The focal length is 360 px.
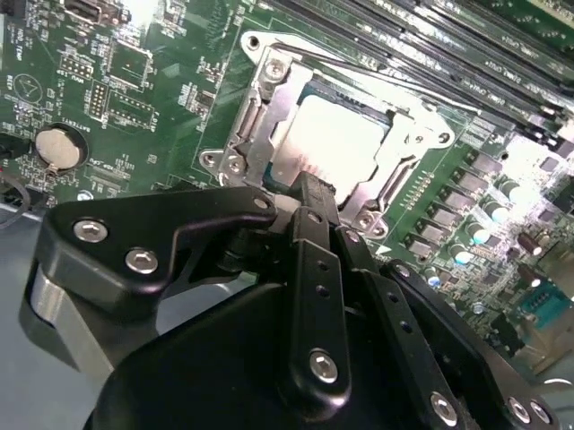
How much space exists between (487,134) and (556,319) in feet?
0.40

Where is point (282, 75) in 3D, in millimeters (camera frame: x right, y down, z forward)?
(-1, -57, 148)

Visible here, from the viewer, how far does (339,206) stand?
0.577 ft

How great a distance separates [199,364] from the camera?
0.06 metres

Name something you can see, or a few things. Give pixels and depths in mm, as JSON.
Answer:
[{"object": "cpu", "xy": [345, 143], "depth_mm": 160}, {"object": "coin battery", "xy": [55, 149], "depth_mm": 166}]

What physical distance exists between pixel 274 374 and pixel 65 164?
156 millimetres

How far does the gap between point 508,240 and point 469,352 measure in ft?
0.40

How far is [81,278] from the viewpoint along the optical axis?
6.8 cm

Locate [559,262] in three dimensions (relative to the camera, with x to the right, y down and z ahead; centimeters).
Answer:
(14.5, 2.7, 18.6)

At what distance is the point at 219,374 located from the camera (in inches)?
2.46

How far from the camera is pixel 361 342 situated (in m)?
0.09

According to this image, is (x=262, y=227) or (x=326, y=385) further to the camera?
(x=262, y=227)

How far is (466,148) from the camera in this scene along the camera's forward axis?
0.17 meters

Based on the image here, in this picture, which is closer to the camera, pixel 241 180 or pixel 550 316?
pixel 241 180

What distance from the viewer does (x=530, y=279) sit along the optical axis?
191 mm

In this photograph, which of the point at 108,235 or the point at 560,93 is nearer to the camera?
the point at 108,235

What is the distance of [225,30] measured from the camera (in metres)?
0.14

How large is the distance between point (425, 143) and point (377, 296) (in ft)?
0.31
